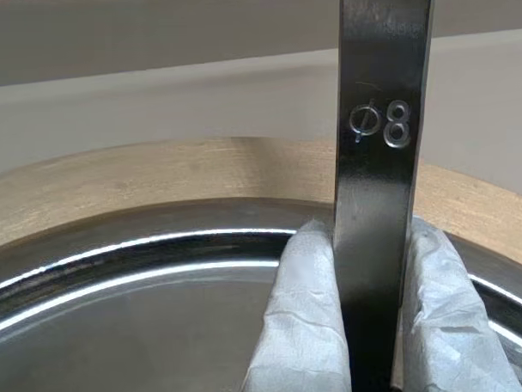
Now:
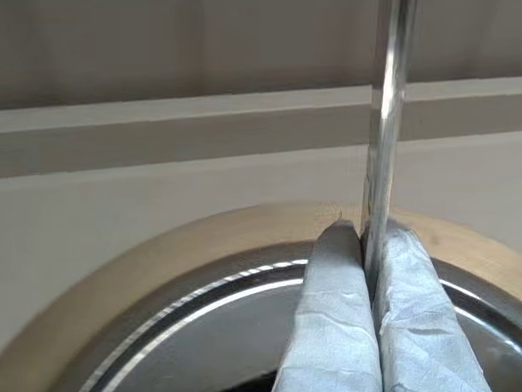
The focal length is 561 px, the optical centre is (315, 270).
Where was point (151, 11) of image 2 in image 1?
out of view
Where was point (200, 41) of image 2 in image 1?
out of view
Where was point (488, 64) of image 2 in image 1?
out of view
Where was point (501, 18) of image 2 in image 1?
out of view
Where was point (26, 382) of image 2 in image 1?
out of view
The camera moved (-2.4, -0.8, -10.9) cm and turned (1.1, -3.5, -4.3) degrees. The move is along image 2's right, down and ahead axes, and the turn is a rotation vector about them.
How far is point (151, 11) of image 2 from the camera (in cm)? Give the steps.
Same point in image 1: out of view, so can't triangulate
Depth: about 27.3 cm
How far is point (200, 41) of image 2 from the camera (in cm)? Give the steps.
Same point in image 1: out of view, so can't triangulate
Depth: about 29.2 cm
